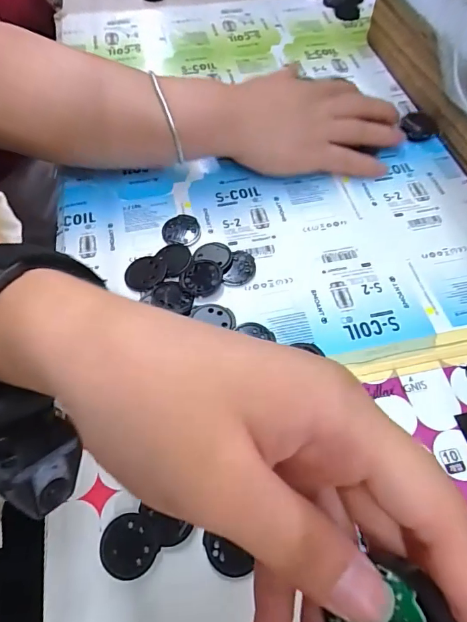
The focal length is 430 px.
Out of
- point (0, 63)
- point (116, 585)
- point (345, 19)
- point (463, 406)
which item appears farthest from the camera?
point (345, 19)

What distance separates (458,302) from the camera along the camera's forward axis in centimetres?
30.1

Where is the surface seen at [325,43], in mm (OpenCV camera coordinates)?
(104, -301, 481)

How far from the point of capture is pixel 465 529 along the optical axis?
100 mm

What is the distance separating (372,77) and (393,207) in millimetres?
185

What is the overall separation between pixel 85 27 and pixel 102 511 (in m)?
0.535

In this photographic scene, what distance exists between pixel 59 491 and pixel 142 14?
1.861 feet

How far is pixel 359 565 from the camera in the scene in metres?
0.103

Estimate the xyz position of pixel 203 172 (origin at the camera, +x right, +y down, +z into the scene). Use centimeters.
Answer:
(-2.5, -11.6, 35.8)

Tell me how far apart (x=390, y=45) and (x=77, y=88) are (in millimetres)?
323

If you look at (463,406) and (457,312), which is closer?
(463,406)

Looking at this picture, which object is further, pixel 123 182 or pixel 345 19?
pixel 345 19

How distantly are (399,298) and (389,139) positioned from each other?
150 millimetres

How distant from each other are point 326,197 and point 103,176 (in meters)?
0.190

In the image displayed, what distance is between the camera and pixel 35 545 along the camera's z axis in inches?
10.19

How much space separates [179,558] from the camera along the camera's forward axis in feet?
0.729

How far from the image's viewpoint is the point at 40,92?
0.308 meters

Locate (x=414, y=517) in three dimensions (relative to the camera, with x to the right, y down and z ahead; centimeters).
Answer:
(4.2, 4.8, 10.0)

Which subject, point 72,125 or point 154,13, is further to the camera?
point 154,13

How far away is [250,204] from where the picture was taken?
353 mm

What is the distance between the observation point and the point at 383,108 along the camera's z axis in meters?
0.366

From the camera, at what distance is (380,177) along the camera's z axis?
1.197 feet

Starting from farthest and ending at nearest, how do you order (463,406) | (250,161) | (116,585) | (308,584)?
(250,161) → (463,406) → (116,585) → (308,584)
